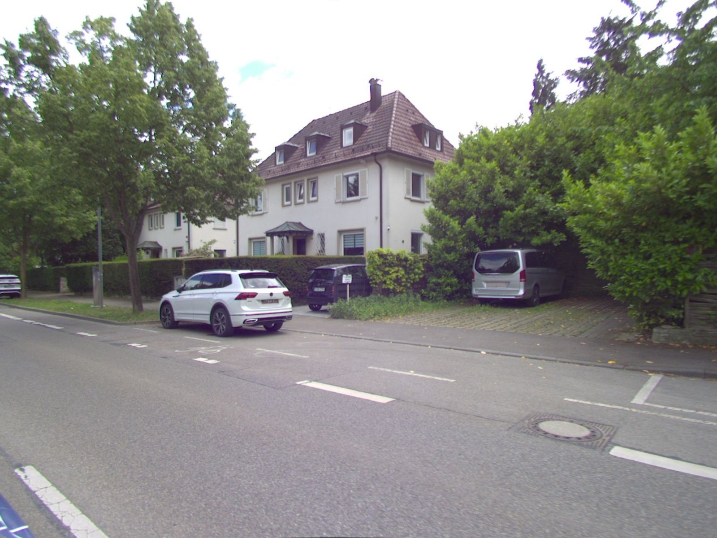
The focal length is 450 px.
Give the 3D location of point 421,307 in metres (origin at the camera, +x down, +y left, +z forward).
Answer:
(1.26, -2.10, 15.06)

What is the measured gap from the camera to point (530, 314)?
1325 cm

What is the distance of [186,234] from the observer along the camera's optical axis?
33877 millimetres

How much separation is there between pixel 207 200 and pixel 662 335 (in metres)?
13.6

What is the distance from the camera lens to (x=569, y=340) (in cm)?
899

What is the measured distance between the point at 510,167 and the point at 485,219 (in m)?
2.05

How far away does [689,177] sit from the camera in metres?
7.16

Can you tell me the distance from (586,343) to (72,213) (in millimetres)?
29416

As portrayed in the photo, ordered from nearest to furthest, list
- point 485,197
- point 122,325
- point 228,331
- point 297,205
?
1. point 228,331
2. point 122,325
3. point 485,197
4. point 297,205

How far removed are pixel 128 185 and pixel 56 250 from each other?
1135 inches

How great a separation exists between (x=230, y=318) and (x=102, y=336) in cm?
360

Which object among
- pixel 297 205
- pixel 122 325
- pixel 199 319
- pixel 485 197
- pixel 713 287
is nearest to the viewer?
pixel 713 287

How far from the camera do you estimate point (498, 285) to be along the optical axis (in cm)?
1480

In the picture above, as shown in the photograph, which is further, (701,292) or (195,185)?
(195,185)

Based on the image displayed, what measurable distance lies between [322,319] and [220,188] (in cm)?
614

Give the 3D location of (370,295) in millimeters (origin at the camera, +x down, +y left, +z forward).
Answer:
(849, -390, 14602)

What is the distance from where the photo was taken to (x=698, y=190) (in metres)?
8.12

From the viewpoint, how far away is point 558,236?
15.4m

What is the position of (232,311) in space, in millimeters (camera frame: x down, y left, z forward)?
(997, 3022, 10595)

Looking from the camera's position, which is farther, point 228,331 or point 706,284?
point 228,331

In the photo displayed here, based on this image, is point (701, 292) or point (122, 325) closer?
point (701, 292)

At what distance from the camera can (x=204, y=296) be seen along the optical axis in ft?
37.6

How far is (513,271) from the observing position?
1443cm
